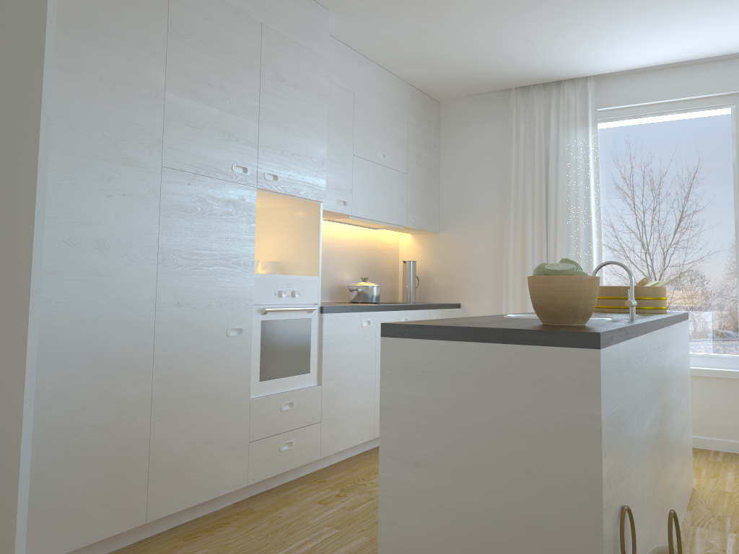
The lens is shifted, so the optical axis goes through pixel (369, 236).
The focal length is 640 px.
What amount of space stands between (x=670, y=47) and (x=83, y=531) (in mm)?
4334

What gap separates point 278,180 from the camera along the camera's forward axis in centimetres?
334

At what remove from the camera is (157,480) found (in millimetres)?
2612

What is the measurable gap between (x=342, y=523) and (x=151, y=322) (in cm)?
124

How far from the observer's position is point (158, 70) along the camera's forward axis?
2.68 meters

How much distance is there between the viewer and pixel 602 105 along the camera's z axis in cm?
490

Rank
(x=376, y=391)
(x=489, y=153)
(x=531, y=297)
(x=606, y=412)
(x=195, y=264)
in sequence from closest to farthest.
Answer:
1. (x=606, y=412)
2. (x=531, y=297)
3. (x=195, y=264)
4. (x=376, y=391)
5. (x=489, y=153)

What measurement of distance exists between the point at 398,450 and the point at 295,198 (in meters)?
1.97

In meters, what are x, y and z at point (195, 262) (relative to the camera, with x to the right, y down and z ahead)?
(-0.77, 0.12, 2.83)

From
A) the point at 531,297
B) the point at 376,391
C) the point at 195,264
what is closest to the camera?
the point at 531,297

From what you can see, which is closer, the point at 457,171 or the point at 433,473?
the point at 433,473

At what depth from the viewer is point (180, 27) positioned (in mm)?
2797

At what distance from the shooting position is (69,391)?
2.29 m

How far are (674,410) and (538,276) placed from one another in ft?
4.74

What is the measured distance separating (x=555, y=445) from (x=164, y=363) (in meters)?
1.72

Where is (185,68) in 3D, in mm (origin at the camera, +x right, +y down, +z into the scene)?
(-811, -742, 2811)

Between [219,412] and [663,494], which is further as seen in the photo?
[219,412]

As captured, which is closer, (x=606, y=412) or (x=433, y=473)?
(x=606, y=412)

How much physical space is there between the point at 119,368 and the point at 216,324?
539 millimetres

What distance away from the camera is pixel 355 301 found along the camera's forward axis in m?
4.76

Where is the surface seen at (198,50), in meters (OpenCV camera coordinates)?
(-0.77, -0.84, 2.89)

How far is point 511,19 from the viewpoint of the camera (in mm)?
3895

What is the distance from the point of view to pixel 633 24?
393 cm
